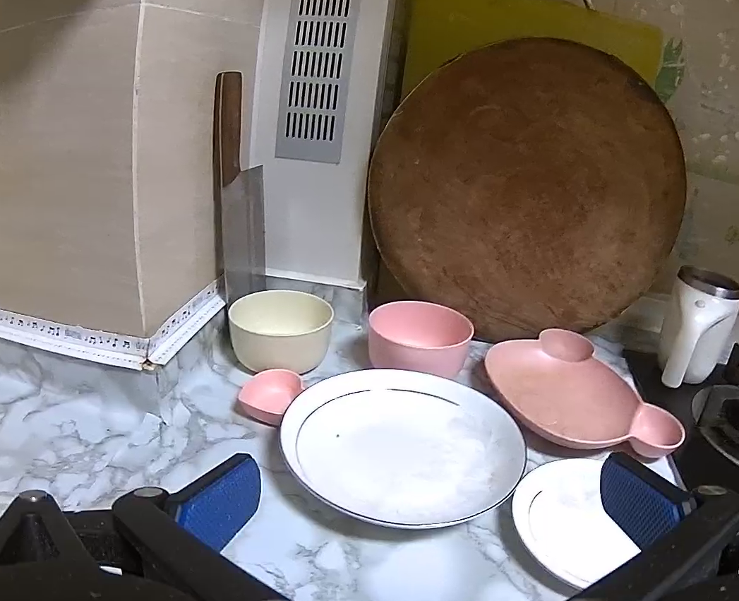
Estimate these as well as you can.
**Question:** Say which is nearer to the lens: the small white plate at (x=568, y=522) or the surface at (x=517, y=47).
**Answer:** The small white plate at (x=568, y=522)

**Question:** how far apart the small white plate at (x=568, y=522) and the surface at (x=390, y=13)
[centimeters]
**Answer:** 55.7 cm

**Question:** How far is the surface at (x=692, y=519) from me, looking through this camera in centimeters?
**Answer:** 7.7 cm

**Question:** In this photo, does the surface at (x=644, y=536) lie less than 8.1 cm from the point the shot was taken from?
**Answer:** Nope

